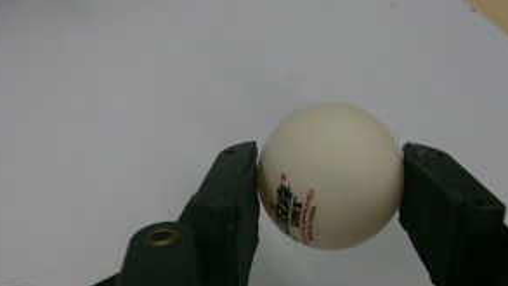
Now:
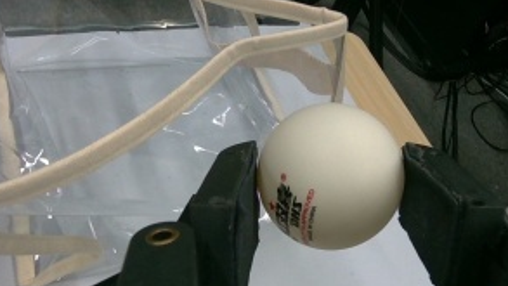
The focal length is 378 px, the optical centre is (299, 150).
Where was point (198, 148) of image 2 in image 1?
out of view
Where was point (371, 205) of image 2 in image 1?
moved
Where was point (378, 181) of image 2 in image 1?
moved
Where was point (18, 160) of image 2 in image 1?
out of view
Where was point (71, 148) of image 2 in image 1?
out of view
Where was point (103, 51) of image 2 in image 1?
out of view
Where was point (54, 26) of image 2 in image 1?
out of view
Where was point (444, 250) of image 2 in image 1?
on the gripper
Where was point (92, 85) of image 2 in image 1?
out of view
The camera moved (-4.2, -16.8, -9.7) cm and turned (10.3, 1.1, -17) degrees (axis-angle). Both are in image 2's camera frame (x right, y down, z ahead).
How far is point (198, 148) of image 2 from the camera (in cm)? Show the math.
In image 1: out of view, so can't triangulate
Depth by eye ≈ 36.4 cm
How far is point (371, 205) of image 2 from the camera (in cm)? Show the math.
In image 1: it moved, so can't triangulate
Depth by eye ≈ 8.6 cm
